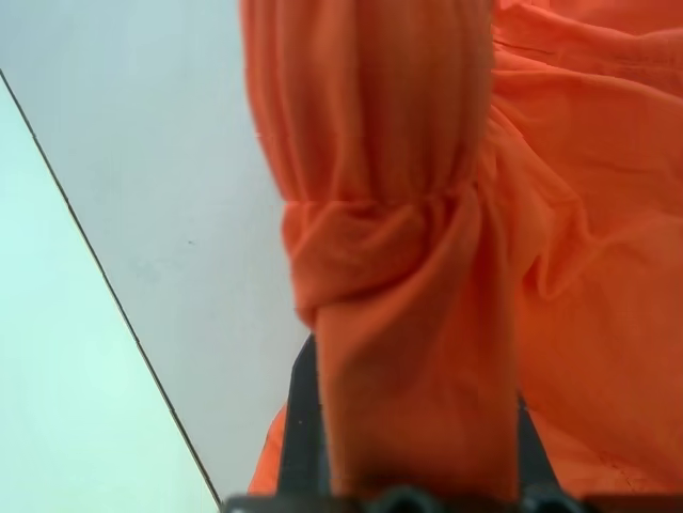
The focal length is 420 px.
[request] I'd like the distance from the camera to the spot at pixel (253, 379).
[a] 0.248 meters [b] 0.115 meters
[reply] a
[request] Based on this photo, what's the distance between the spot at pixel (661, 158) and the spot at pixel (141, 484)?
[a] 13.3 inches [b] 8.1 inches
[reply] a
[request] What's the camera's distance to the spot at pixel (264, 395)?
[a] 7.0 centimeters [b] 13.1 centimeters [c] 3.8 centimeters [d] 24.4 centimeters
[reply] d
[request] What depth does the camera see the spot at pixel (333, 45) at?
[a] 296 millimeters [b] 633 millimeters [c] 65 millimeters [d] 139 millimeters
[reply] c
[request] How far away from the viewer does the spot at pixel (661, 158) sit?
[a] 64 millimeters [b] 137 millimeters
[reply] b
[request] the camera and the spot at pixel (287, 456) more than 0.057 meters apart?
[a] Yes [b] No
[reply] a
